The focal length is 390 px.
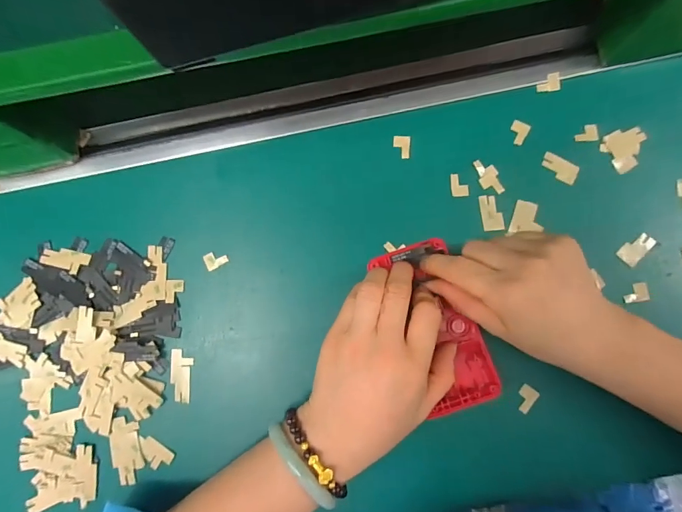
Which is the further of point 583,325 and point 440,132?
point 440,132

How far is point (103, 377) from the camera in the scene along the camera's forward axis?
0.30 meters

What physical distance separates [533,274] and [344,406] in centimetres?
13.9

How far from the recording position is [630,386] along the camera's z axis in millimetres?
246

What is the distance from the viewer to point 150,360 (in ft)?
0.96

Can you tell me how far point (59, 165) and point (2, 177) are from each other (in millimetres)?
58

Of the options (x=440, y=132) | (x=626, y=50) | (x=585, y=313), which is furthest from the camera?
(x=440, y=132)

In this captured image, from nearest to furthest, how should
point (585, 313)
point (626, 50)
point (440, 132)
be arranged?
1. point (585, 313)
2. point (626, 50)
3. point (440, 132)

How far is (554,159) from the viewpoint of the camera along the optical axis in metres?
0.30

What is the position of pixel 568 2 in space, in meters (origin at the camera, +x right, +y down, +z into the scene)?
(0.173, -0.193, 0.295)

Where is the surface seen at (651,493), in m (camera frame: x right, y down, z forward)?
(0.328, 0.251, 0.409)

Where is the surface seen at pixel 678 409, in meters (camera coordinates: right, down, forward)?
(0.213, 0.097, 0.244)

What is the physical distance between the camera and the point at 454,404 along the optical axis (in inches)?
10.84

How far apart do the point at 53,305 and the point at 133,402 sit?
4.03 inches

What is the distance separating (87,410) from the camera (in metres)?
0.30

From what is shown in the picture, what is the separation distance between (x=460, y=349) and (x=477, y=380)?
0.079 feet

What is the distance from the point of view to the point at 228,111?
1.032 ft

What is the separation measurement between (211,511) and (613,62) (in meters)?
0.43

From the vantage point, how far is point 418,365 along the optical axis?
24.0 centimetres

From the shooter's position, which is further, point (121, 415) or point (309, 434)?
point (121, 415)

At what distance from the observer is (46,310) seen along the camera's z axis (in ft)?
1.01

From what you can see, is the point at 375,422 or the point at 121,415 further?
the point at 121,415

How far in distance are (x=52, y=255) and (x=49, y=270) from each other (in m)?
0.01
